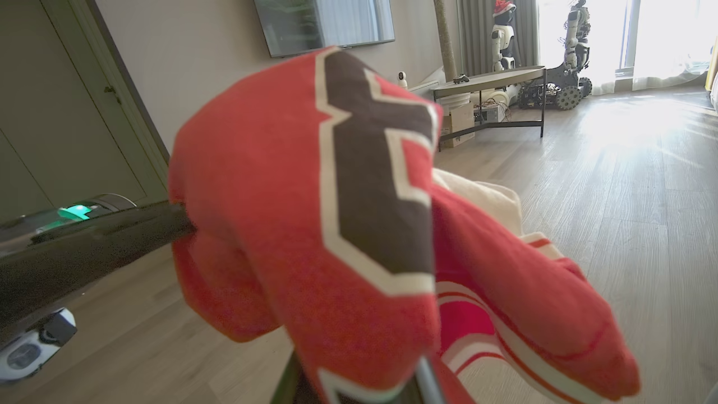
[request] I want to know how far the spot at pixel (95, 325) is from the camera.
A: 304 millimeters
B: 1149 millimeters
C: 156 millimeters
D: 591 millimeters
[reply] B: 1149 millimeters
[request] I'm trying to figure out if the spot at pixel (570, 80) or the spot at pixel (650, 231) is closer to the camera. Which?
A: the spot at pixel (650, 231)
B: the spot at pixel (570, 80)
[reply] A: the spot at pixel (650, 231)
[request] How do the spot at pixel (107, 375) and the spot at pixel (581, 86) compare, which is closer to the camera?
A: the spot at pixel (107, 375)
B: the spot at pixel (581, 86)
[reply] A: the spot at pixel (107, 375)
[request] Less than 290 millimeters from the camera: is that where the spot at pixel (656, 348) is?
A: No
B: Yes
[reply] A: No
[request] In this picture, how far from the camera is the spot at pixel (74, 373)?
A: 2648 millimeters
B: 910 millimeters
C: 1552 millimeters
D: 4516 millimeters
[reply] B: 910 millimeters
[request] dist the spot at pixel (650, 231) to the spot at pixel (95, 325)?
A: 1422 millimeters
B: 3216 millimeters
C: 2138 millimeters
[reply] C: 2138 millimeters
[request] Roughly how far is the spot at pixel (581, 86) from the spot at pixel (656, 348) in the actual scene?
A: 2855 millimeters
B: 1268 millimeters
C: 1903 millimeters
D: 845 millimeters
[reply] A: 2855 millimeters
